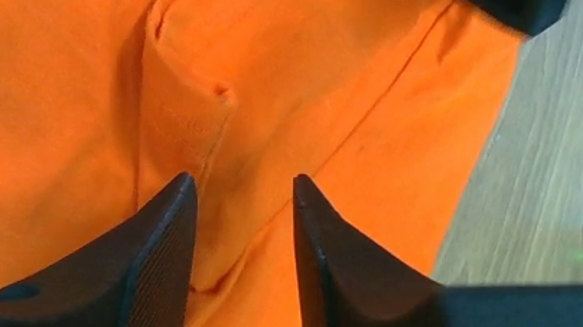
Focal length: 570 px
The orange cloth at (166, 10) sits 6 centimeters from the gripper's fingertips.
